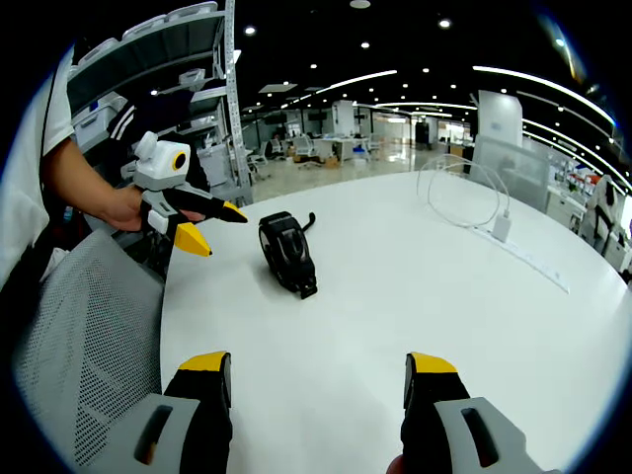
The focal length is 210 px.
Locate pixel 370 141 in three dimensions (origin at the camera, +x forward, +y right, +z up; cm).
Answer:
(456.5, 128.5, 272.5)

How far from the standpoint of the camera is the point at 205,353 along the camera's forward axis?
0.184 metres

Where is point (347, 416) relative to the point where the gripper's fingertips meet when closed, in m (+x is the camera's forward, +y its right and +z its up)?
(0.003, 0.018, -0.070)

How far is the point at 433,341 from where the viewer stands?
0.176 metres

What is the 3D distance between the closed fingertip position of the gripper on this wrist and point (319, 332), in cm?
8.3

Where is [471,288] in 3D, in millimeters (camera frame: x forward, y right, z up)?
(226, 207, -50)

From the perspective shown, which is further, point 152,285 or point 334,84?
point 334,84

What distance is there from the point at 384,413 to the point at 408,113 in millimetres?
6393

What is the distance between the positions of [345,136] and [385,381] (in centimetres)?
534.1

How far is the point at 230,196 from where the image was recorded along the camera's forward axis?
3.339ft

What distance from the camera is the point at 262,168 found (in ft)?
14.453

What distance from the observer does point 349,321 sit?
0.700ft

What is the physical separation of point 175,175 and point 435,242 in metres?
0.421

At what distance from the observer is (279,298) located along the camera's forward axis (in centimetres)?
25.1

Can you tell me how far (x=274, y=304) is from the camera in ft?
0.799

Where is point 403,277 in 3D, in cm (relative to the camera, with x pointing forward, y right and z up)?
(26.2, 11.3, -3.5)

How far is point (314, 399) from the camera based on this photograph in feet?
0.471

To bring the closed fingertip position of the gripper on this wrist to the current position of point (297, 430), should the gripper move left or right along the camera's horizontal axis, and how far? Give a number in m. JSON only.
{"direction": "left", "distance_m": 0.021}

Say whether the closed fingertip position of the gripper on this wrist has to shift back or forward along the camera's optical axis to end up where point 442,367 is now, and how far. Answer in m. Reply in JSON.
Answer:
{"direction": "back", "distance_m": 0.051}

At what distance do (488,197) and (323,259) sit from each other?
65.1 centimetres

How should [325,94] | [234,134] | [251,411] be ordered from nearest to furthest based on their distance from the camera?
[251,411], [234,134], [325,94]

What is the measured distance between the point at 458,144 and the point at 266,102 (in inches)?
207.21

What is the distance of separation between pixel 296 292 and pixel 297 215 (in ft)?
0.793

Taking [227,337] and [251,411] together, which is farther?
[227,337]

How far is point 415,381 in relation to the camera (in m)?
0.070

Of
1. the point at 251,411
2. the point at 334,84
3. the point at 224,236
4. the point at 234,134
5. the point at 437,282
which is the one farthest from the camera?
the point at 334,84
